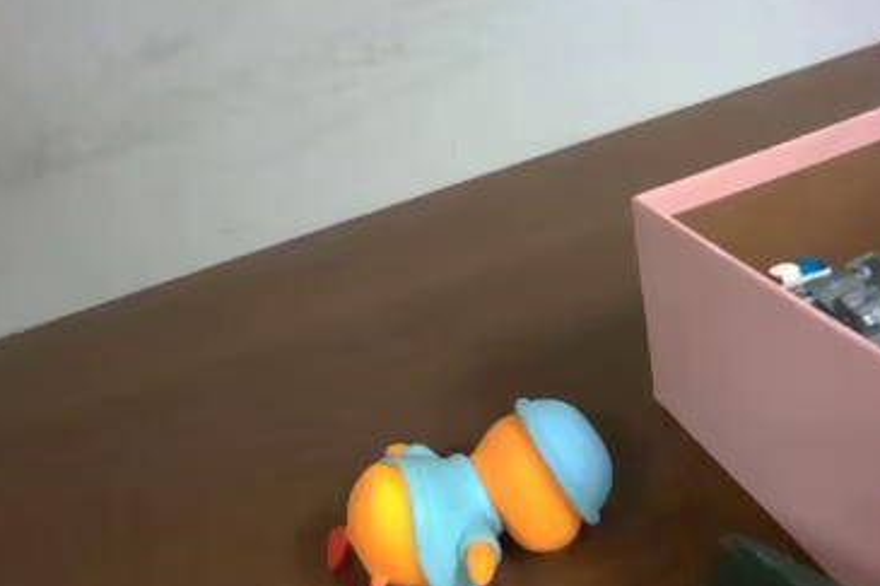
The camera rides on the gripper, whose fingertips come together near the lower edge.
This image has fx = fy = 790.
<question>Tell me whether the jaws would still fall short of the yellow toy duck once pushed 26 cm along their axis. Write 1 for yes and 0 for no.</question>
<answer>0</answer>
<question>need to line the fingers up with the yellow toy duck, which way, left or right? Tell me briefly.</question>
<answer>right</answer>
